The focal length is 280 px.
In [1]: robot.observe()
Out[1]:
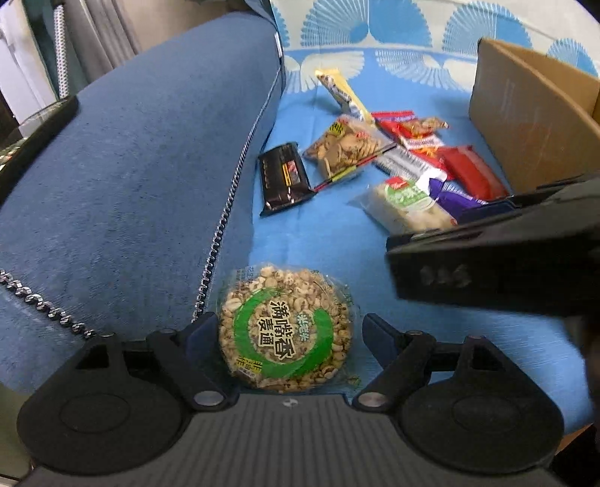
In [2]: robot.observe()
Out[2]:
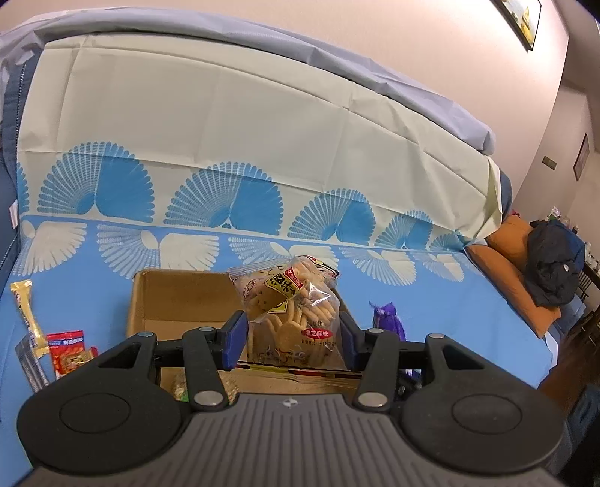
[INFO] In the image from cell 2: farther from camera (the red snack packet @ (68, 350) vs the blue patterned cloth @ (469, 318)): blue patterned cloth
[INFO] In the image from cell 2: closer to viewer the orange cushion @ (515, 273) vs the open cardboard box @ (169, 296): open cardboard box
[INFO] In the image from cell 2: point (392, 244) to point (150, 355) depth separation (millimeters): 806
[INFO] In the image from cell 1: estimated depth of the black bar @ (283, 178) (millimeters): 272
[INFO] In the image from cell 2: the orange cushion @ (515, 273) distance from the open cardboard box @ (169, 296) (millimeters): 1248
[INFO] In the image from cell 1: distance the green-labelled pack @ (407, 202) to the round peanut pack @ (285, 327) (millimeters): 140
